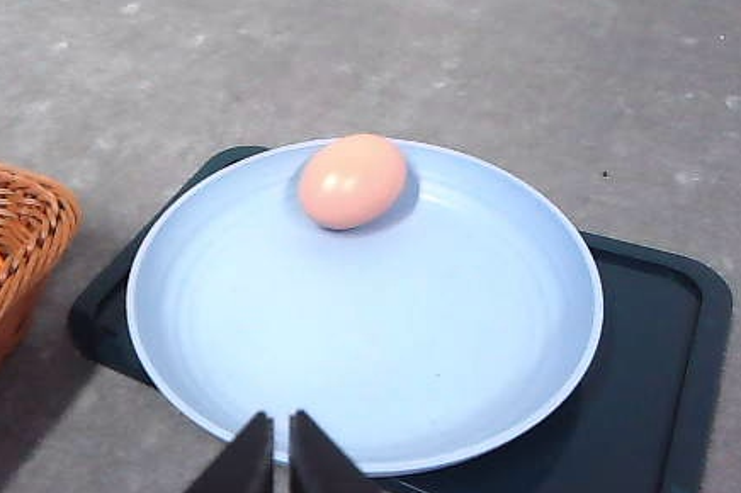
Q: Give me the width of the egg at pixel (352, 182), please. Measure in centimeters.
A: Around 5.4 cm
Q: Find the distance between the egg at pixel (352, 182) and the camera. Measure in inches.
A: Around 14.2 in
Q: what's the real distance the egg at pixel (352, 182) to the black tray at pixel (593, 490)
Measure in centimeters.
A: Around 16.4 cm
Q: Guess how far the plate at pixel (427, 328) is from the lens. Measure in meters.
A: Around 0.334 m
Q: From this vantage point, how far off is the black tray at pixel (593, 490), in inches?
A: Around 11.0 in
